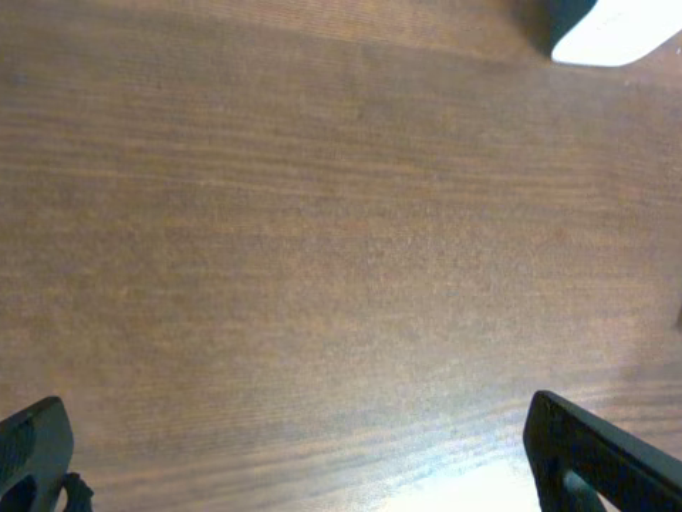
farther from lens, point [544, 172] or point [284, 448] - point [544, 172]
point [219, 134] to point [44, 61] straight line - 3.8 inches
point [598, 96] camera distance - 14.9 inches
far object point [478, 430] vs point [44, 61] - point [478, 430]
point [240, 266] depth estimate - 10.0 inches
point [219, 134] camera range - 10.3 inches
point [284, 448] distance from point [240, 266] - 4.0 inches
